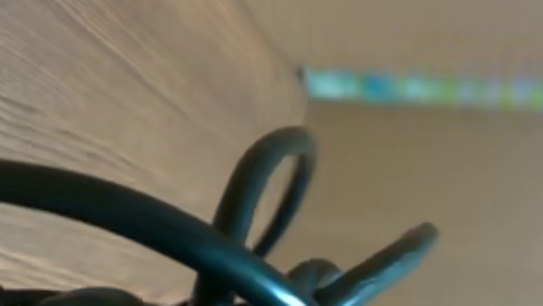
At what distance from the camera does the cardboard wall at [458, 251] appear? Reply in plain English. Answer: The scene depth at the cardboard wall at [458, 251] is 767 mm.
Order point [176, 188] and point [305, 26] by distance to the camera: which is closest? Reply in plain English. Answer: When point [176, 188] and point [305, 26] are compared by distance to the camera, the closer is point [176, 188].
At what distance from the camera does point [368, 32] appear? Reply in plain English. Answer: The scene depth at point [368, 32] is 743 mm.
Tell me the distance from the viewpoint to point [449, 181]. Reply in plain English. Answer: In this image, the depth of point [449, 181] is roughly 809 mm.
